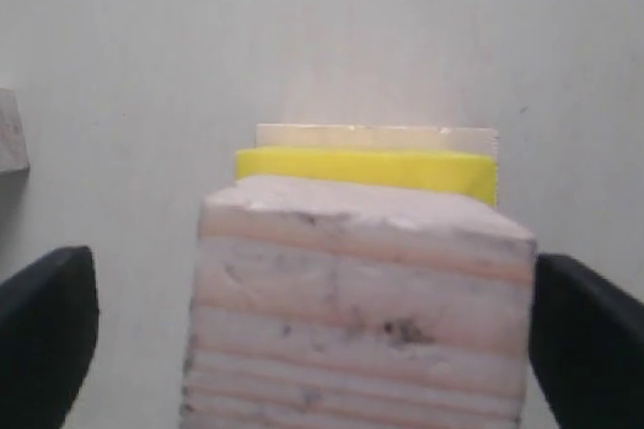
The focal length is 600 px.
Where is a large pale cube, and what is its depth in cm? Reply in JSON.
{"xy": [360, 311], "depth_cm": 8.9}
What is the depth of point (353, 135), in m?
0.198
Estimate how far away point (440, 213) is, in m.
0.099
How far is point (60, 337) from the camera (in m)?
0.104
